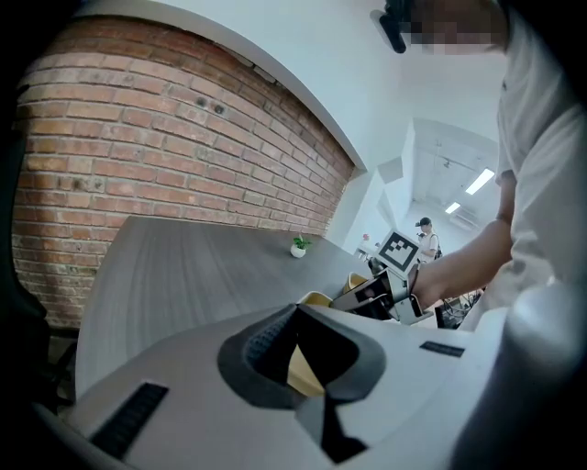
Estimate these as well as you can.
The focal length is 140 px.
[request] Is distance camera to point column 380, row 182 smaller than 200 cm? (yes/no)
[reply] Yes
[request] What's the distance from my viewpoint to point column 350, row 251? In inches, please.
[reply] Around 52.6 in
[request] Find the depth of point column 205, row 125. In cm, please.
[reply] Around 36.8 cm
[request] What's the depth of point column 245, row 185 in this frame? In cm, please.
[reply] Around 58.4 cm
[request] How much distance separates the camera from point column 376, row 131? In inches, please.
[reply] Around 33.1 in
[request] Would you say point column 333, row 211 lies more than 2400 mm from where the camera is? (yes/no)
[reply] No
